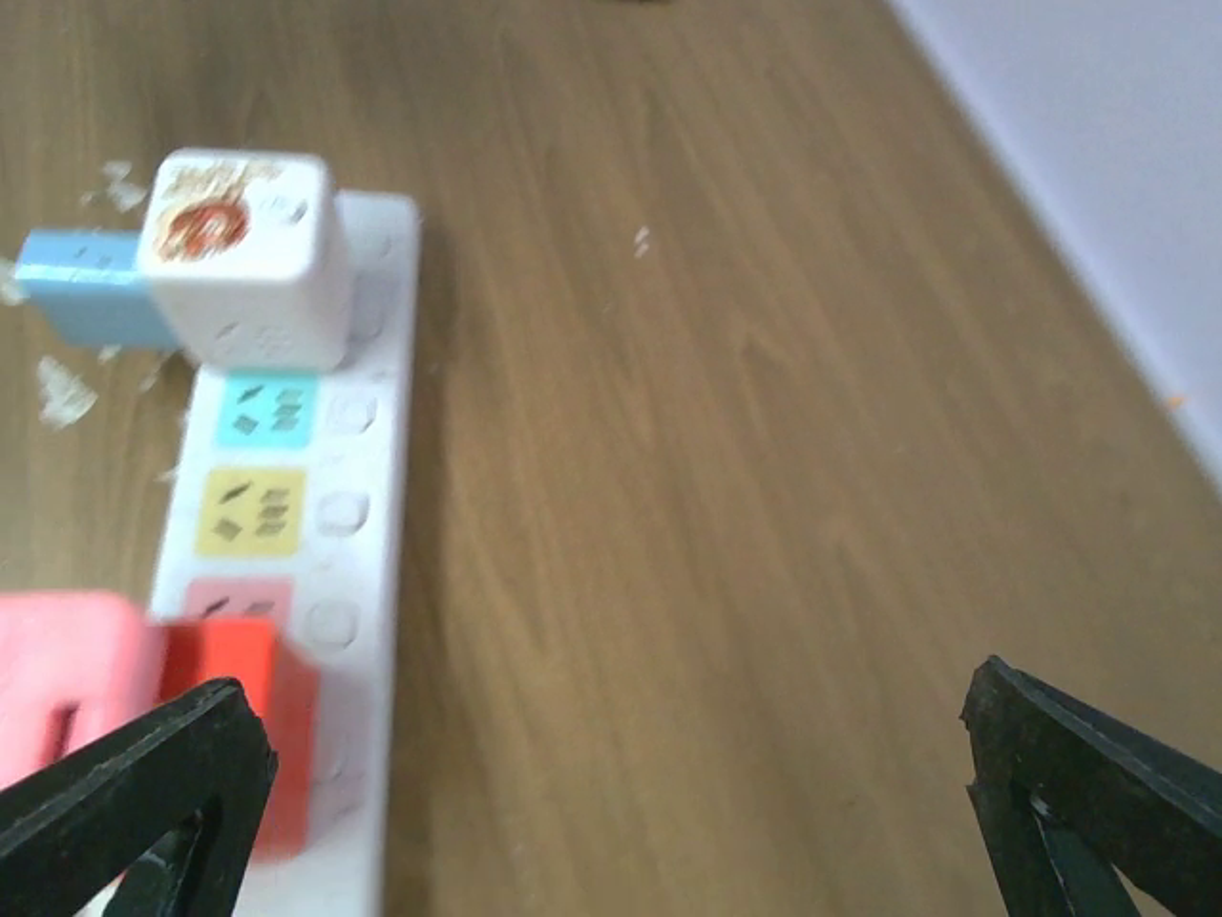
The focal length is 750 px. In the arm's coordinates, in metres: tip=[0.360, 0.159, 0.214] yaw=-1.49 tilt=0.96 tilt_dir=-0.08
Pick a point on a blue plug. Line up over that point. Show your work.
Blue plug: at (79, 276)
Spot straight below the gripper: (500, 804)
Error right in the picture ≈ -0.154 m
Error up in the picture ≈ 0.156 m
Picture right, in the arm's axes = (cos(yaw), sin(yaw)) = (cos(-1.49), sin(-1.49)) = (0.081, -0.997)
Picture up, in the arm's axes = (-sin(yaw), cos(yaw)) = (0.997, 0.081)
Move = error right × picture right + error up × picture up = -0.154 × (0.081, -0.997) + 0.156 × (0.997, 0.081) = (0.143, 0.166) m
Target = tip + move = (0.360, 0.159) + (0.143, 0.166) = (0.503, 0.325) m
Distance to move = √(0.143² + 0.166²) = 0.219 m
Lined up already (within 0.02 m)? 0.219 ≥ 0.02, so no
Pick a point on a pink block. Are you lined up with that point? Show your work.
Pink block: at (83, 658)
Spot straight below the gripper: (500, 804)
Error right in the picture ≈ -0.103 m
Error up in the picture ≈ 0.024 m
Picture right, in the arm's axes = (cos(yaw), sin(yaw)) = (cos(-1.49), sin(-1.49)) = (0.081, -0.997)
Picture up, in the arm's axes = (-sin(yaw), cos(yaw)) = (0.997, 0.081)
Move = error right × picture right + error up × picture up = -0.103 × (0.081, -0.997) + 0.024 × (0.997, 0.081) = (0.016, 0.105) m
Target = tip + move = (0.360, 0.159) + (0.016, 0.105) = (0.376, 0.264) m
Distance to move = √(0.016² + 0.105²) = 0.106 m
Lined up (within 0.02 m)? 0.106 ≥ 0.02, so no
